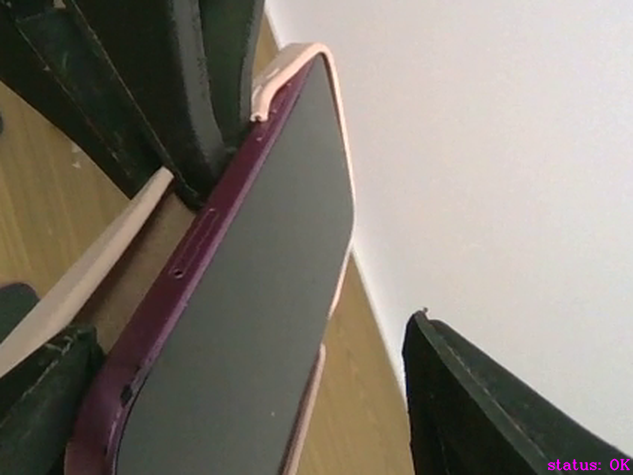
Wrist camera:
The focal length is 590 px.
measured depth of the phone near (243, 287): 4 inches
